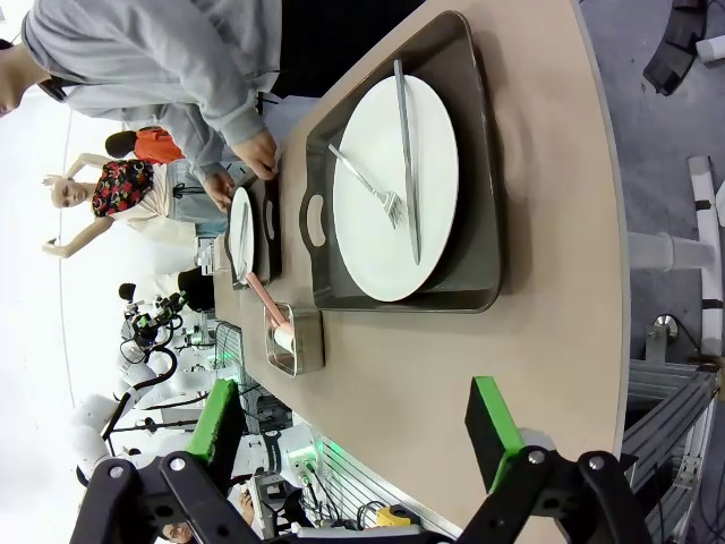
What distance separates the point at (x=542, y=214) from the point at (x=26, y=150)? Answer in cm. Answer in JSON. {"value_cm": 504}
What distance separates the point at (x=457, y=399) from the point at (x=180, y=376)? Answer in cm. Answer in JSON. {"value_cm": 203}
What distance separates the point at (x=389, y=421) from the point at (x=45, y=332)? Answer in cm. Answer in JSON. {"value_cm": 437}
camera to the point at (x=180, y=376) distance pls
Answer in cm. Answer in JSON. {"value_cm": 205}
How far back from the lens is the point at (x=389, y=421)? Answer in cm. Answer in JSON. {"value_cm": 52}
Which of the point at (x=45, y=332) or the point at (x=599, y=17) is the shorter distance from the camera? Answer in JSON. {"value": "point at (x=599, y=17)"}
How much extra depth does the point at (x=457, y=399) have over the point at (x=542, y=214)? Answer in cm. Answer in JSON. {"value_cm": 10}
